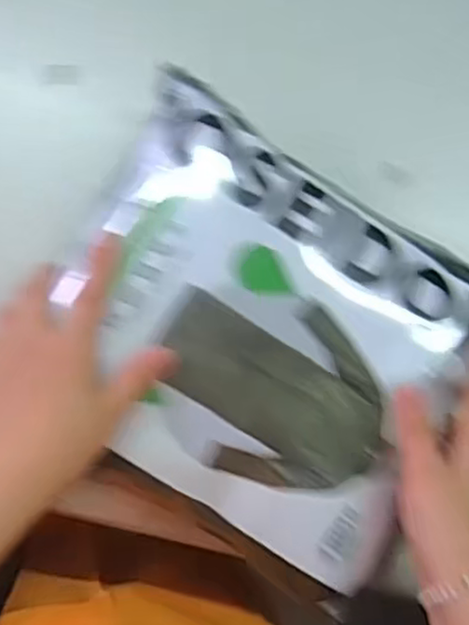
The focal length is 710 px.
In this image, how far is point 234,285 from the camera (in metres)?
0.416

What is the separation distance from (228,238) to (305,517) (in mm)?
173

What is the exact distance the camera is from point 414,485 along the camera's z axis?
1.310 ft

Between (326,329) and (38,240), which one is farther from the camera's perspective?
(38,240)

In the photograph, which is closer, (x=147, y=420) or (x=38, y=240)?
(x=147, y=420)

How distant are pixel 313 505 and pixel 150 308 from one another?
0.153 m

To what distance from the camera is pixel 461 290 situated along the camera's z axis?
44.5cm

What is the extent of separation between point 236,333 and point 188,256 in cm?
5.3

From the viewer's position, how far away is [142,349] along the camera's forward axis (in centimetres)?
41.4

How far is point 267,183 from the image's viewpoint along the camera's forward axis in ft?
1.405

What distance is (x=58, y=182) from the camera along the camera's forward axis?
2.384ft

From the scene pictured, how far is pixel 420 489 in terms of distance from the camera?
15.64 inches

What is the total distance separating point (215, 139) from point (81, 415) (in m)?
0.182

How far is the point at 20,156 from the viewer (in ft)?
2.314

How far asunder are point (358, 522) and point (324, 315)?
12.8 cm

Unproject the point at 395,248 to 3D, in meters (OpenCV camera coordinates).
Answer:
(0.100, -0.039, 0.434)

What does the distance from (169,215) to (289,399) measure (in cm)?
12.9

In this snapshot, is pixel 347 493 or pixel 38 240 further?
pixel 38 240

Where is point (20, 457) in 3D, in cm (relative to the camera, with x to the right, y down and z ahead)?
(-11.0, 7.5, 36.6)

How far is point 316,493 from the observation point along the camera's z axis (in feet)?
1.381

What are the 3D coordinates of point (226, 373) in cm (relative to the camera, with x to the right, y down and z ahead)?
(-0.5, 3.6, 41.6)
